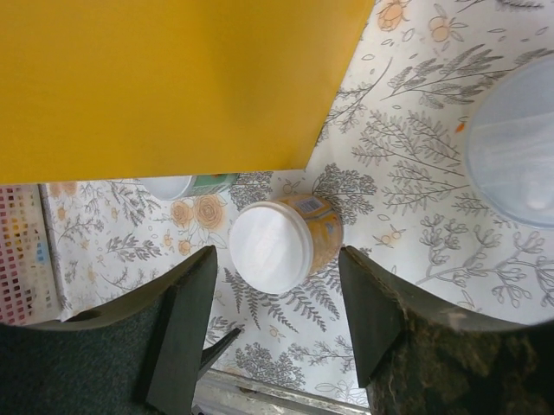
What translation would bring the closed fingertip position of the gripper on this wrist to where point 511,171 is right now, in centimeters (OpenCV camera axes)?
(10.4, -3.6, 0.1)

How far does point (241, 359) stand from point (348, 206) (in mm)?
204

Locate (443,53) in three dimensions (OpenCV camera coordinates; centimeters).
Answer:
(11.3, -10.9, 23.1)

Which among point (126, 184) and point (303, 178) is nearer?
point (303, 178)

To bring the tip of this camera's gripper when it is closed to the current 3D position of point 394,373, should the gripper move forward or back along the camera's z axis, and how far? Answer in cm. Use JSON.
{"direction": "back", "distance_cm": 6.7}

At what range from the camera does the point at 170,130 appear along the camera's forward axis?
0.486 feet

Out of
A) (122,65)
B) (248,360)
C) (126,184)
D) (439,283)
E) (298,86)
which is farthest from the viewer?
(126,184)

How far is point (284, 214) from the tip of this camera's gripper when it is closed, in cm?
7.7

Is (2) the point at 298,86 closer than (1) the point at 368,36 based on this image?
Yes

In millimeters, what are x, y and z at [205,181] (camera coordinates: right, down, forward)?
(-63, -25, 289)

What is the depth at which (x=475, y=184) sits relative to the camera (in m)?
0.16

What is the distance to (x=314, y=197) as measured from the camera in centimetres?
28.0

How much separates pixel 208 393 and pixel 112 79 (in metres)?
0.37

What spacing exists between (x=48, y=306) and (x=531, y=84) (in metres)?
0.63

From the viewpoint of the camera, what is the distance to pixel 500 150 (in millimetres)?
151

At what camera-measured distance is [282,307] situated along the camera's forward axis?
1.063 feet

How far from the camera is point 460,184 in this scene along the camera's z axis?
0.24 m

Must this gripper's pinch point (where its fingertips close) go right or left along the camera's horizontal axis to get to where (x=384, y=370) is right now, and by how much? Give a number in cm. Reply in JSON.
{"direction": "right", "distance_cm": 2.9}

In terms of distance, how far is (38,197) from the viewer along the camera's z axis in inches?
20.16

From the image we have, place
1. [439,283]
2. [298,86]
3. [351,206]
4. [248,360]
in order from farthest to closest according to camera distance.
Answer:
1. [248,360]
2. [351,206]
3. [439,283]
4. [298,86]

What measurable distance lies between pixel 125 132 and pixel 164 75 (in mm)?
27

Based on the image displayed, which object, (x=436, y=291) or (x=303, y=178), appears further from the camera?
(x=303, y=178)

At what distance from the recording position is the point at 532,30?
0.21 metres

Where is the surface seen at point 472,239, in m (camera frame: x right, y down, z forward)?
(0.135, 0.019, 0.237)

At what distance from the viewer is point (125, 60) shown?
11.6 cm

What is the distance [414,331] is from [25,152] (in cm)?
12.1

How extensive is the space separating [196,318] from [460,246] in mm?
203
